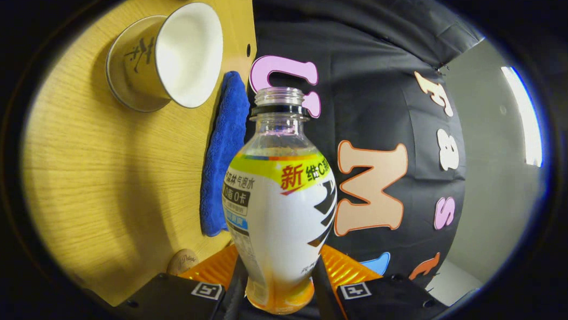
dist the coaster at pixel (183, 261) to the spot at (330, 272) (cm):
36.1
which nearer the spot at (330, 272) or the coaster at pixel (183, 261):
spot at (330, 272)
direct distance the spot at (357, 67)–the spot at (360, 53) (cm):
12.9
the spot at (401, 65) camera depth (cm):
68.8
